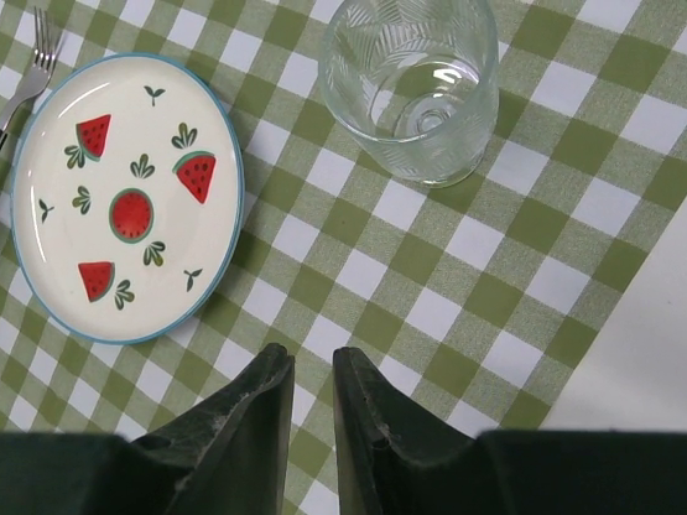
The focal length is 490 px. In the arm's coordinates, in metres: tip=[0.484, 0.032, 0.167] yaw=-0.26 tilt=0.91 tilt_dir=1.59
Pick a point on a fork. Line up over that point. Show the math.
Fork: at (32, 86)
Going straight down, the gripper lands at: (399, 323)
Offset right in the image ≈ -0.303 m
Offset up in the image ≈ 0.185 m
Image right, in the arm's axes = (cos(yaw), sin(yaw)) = (cos(-0.26), sin(-0.26)) = (0.966, -0.257)
Image up, in the arm's axes = (-sin(yaw), cos(yaw)) = (0.257, 0.966)
Move = offset right × image right + offset up × image up = -0.303 × (0.966, -0.257) + 0.185 × (0.257, 0.966) = (-0.245, 0.257) m
New position = tip + move = (0.484, 0.032) + (-0.245, 0.257) = (0.239, 0.289) m
Distance to move = √((-0.245)² + 0.257²) = 0.355 m
Lined up to begin with (within 0.02 m)? 0.355 ≥ 0.02, so no
